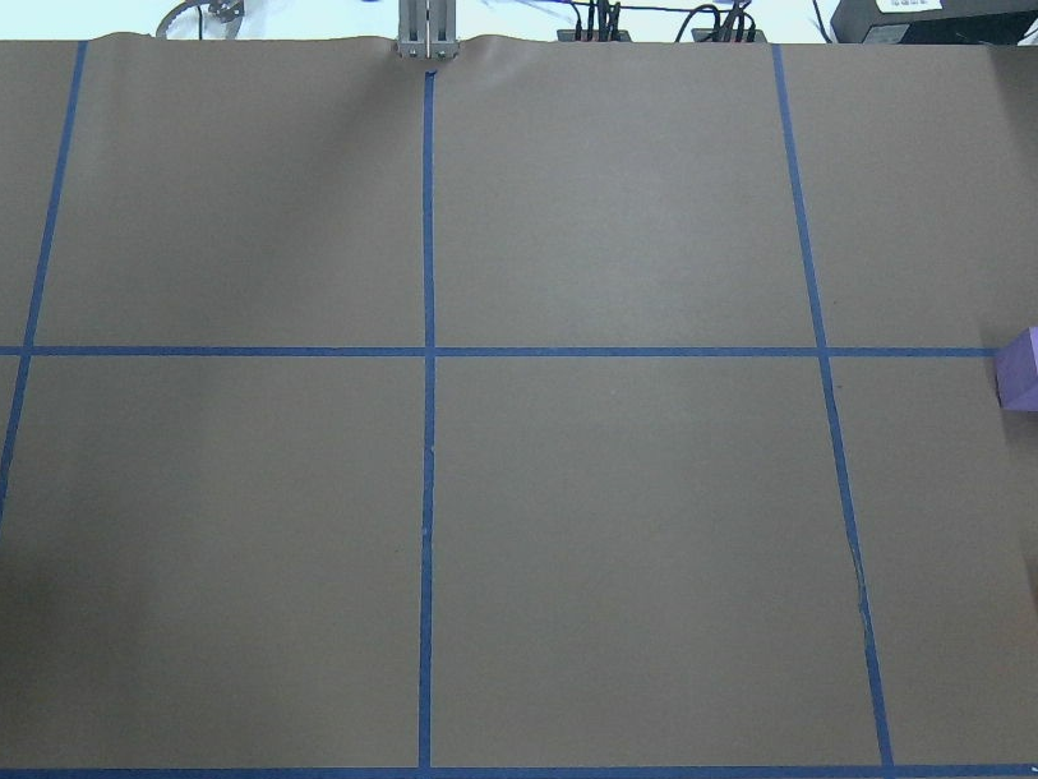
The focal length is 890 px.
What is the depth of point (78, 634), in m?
0.795
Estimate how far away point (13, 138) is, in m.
0.985
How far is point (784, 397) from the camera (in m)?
0.890
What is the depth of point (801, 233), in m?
0.954
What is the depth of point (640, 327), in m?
0.911
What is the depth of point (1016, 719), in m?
0.786
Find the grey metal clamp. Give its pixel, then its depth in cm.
(229, 13), 117.4 cm
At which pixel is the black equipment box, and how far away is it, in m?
(1014, 23), 1.157 m
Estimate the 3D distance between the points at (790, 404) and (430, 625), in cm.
42.0
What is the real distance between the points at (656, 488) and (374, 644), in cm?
30.3
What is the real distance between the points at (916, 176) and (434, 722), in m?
0.782
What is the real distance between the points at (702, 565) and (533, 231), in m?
0.393
